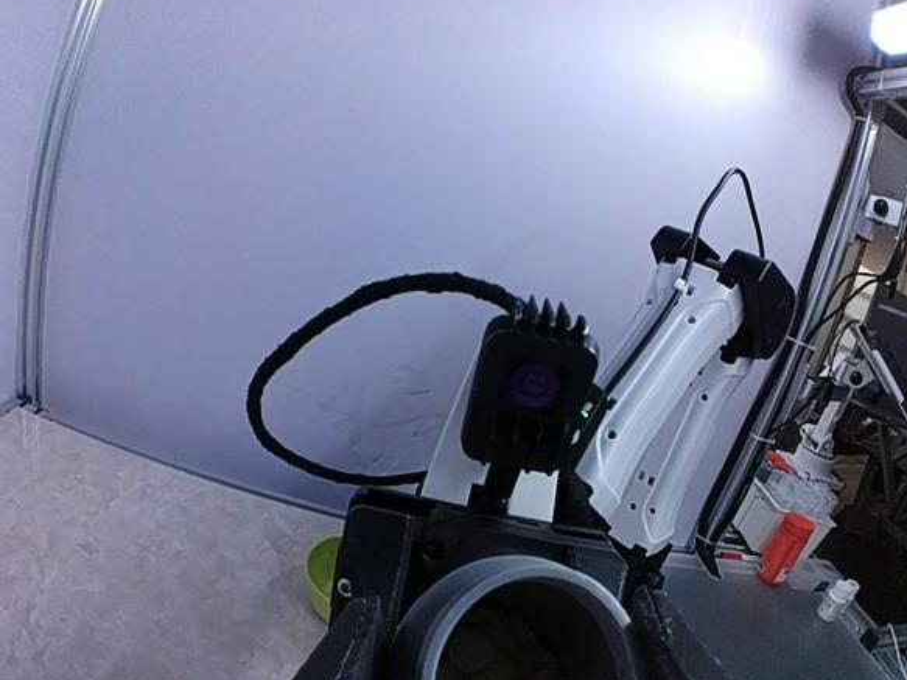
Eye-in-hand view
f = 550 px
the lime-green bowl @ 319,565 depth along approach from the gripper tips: 0.27 m
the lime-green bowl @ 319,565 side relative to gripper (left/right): Left
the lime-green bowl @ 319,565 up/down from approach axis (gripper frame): Down 0.30 m
